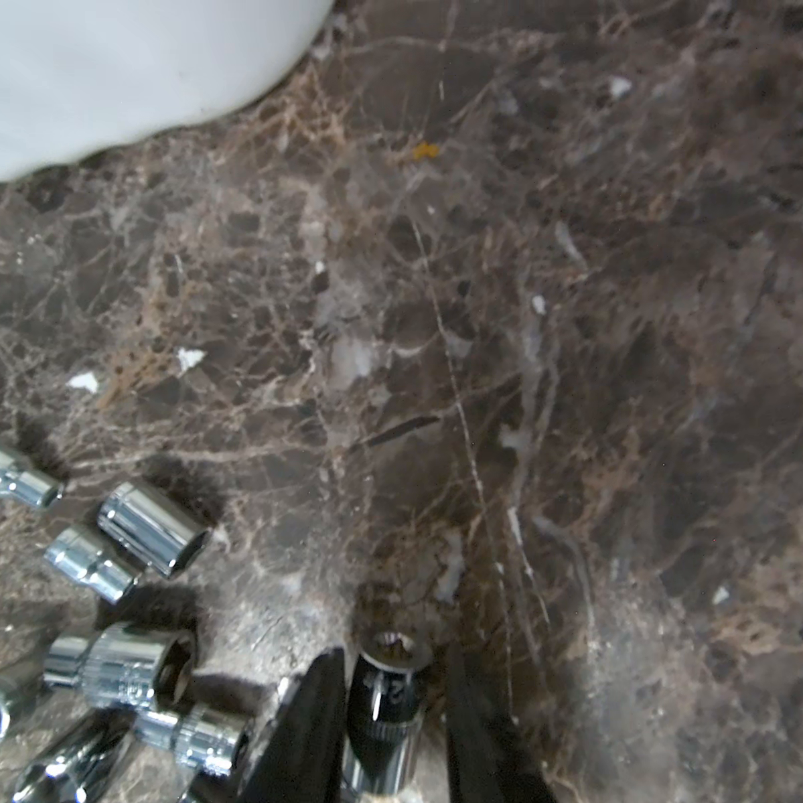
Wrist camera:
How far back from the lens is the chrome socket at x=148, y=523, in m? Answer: 0.100 metres or so.
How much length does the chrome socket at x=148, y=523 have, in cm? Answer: About 2.2 centimetres, I think.
